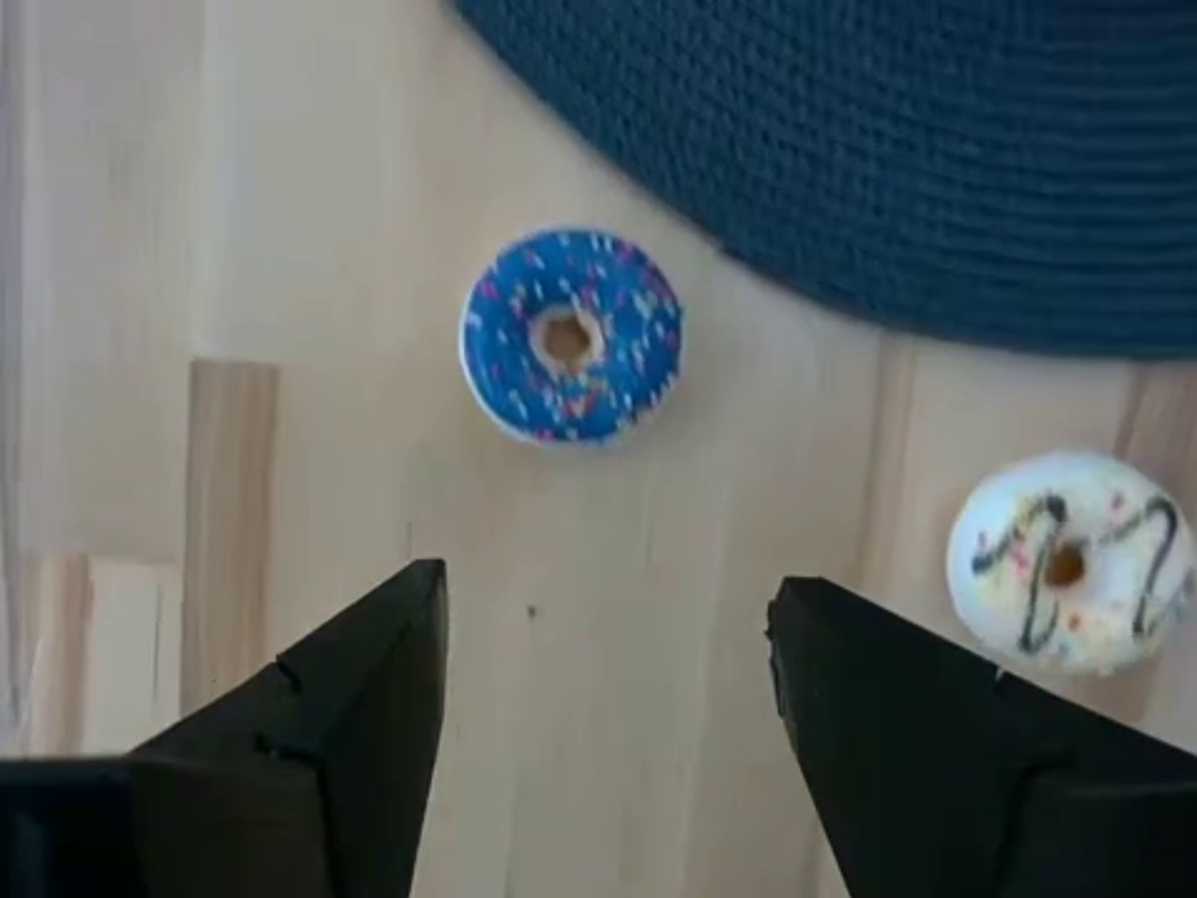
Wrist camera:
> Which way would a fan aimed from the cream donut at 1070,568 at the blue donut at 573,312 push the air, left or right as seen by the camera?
left
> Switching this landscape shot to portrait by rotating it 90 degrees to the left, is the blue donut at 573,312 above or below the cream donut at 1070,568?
below
